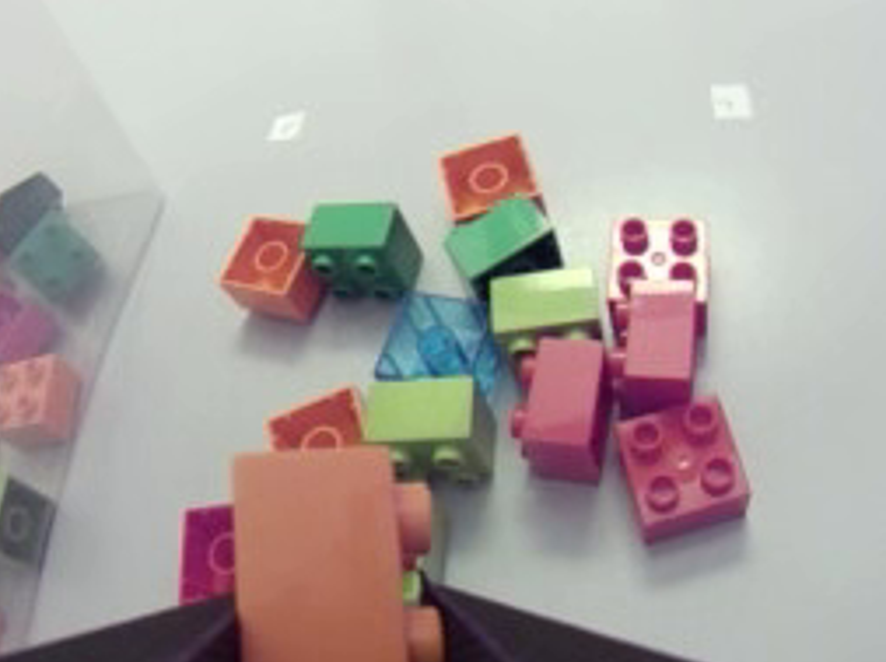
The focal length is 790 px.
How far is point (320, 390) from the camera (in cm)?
27.9
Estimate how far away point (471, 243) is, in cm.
24.3
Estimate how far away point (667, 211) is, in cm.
25.6
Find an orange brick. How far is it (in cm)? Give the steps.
Position in the image: (320, 565)
Endpoints: (235, 587), (396, 579)
Size in the image = √((396 − 235)² + (587 − 579)²) = 161 px
Physical size ≈ 1.8 cm
Depth = focal length × physical size / size in the image = 790 × 1.8 / 161 = 8.8 cm
